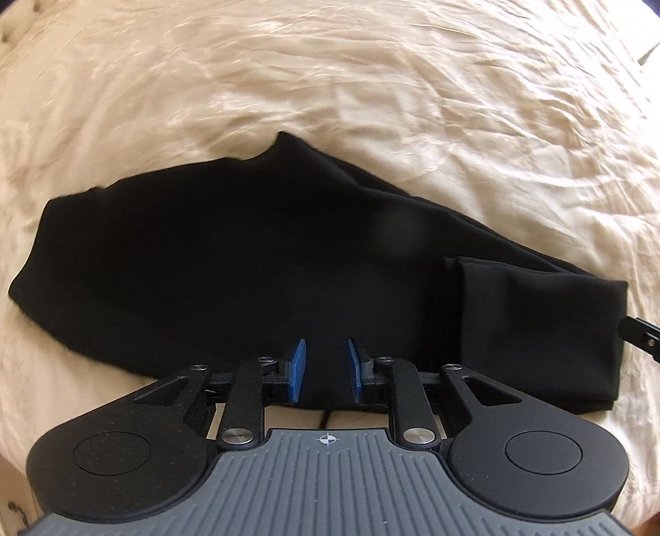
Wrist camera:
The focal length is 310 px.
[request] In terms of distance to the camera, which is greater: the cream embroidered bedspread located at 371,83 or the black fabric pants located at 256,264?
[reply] the cream embroidered bedspread
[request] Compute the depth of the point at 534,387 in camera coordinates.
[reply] 183 mm
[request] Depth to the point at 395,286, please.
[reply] 201 mm
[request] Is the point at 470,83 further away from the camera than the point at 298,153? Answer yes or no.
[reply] yes
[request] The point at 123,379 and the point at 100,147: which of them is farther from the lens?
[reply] the point at 100,147
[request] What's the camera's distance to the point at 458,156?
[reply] 255 mm
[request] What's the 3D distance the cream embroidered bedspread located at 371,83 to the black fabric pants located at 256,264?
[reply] 223 mm
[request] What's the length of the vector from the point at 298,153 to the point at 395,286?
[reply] 122 mm
